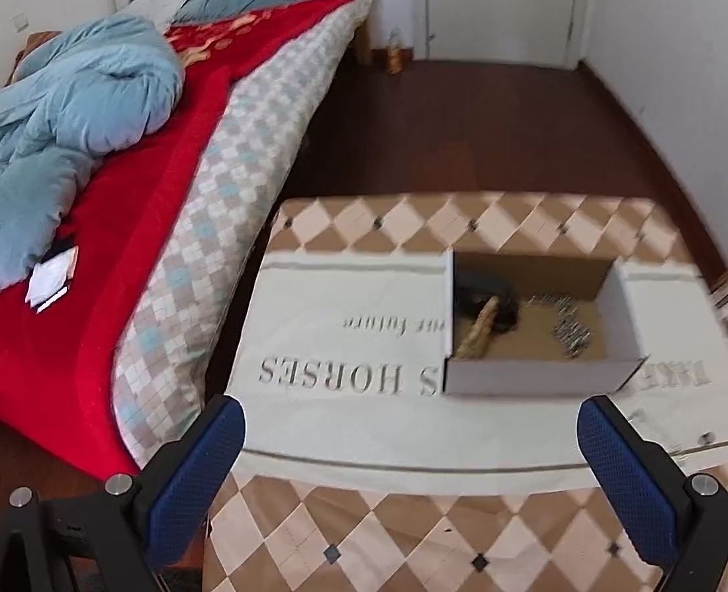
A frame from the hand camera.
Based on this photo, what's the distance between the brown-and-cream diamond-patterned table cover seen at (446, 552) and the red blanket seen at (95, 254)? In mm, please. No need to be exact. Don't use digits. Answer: five hundred thirty-four millimetres
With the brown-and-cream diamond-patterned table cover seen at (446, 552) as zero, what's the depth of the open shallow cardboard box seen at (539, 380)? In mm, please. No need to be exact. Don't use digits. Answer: forty-six millimetres
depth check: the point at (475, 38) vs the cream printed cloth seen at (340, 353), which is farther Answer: the point at (475, 38)
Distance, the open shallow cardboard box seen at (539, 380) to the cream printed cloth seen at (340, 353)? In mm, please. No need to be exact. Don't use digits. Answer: one hundred ninety-three millimetres
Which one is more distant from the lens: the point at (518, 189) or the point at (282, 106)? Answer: the point at (518, 189)
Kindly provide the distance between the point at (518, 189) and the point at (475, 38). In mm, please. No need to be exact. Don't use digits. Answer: one thousand two hundred seven millimetres
